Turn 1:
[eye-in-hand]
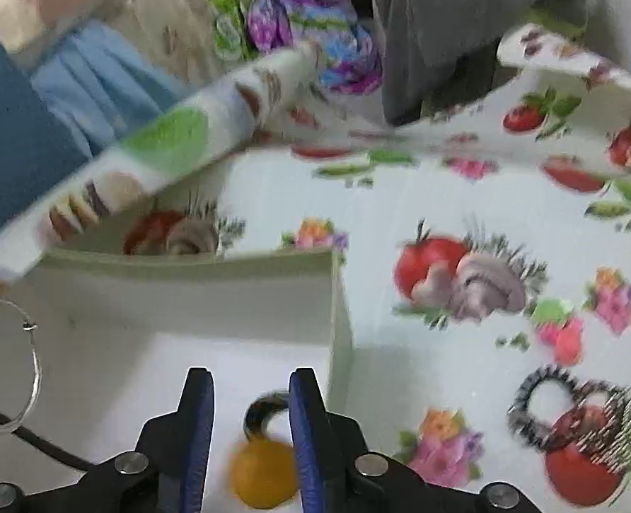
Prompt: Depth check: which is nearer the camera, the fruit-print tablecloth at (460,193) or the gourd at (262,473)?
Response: gourd

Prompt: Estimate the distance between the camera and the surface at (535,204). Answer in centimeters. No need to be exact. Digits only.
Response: 33

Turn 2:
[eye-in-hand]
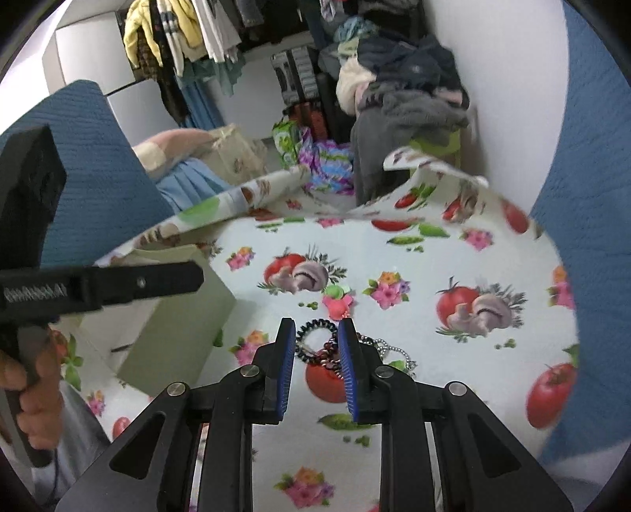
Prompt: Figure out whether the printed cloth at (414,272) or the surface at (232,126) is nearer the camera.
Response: printed cloth at (414,272)

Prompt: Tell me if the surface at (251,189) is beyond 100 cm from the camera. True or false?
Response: False

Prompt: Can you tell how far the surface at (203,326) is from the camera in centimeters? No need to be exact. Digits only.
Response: 27

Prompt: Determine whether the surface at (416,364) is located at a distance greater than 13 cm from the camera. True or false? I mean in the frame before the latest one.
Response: True

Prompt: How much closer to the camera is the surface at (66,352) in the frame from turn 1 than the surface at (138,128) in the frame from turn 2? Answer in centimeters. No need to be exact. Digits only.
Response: 126

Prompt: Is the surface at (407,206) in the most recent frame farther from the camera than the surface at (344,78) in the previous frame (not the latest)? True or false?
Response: False

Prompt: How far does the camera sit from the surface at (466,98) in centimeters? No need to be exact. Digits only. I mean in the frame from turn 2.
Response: 54

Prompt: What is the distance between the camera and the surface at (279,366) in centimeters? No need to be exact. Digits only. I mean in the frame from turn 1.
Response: 28

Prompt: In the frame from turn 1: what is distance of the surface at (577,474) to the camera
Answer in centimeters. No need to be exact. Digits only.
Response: 21

